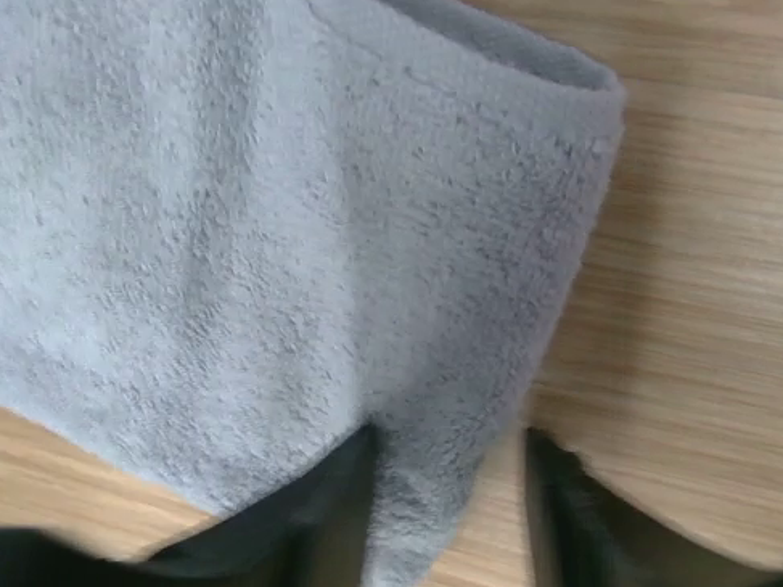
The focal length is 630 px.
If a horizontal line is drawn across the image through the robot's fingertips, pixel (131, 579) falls below it.
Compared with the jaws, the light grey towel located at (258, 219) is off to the left.
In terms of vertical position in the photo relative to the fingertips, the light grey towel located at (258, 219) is further up.
